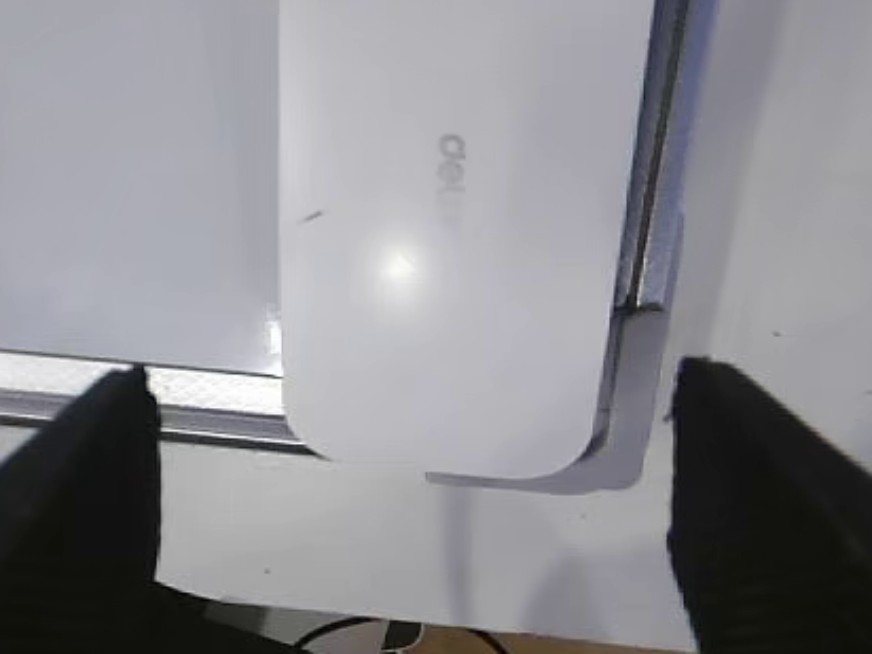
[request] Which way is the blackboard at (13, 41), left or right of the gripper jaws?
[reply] Left
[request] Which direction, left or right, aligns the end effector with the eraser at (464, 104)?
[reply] Right
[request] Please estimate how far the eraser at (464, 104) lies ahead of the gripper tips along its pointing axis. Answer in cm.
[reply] Roughly 7.2 centimetres
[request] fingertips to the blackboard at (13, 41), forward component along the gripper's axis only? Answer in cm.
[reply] Roughly 11.5 centimetres
